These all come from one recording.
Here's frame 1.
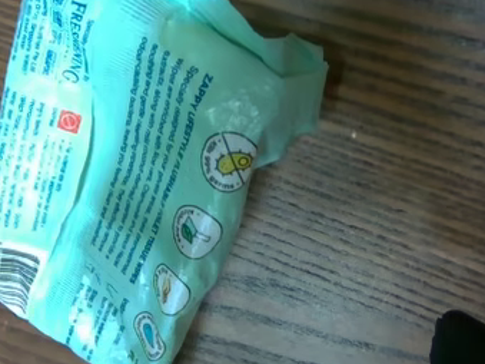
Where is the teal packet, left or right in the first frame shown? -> left
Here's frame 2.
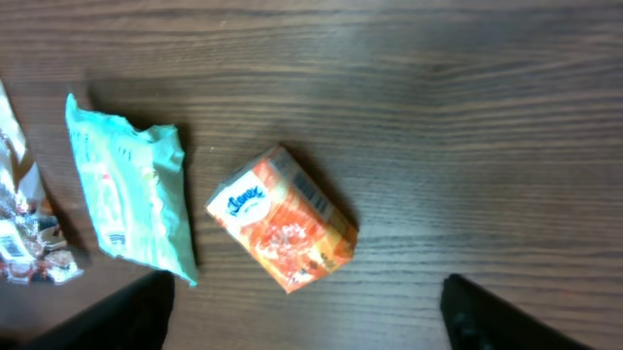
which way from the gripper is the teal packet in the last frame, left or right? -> left
